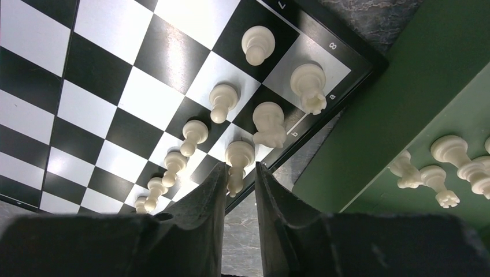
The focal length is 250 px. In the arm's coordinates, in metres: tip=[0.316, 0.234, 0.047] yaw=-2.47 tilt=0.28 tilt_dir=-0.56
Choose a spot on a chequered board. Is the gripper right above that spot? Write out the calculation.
Chequered board: pixel (114, 64)
Spot straight below the gripper: (240, 168)
Offset right in the image ≈ -0.070 m
Offset up in the image ≈ 0.055 m
Image right, in the arm's axes = (cos(yaw), sin(yaw)) = (cos(-2.47), sin(-2.47)) = (-0.783, -0.622)
Image up, in the arm's axes = (-sin(yaw), cos(yaw)) = (0.622, -0.783)
Move = offset right × image right + offset up × image up = -0.070 × (-0.783, -0.622) + 0.055 × (0.622, -0.783) = (0.089, 0.000) m
Target = tip + move = (0.316, 0.234) + (0.089, 0.000) = (0.405, 0.234) m
Distance to move = √(0.089² + 0.000²) = 0.089 m
Lined up (within 0.02 m)? 0.089 ≥ 0.02, so no
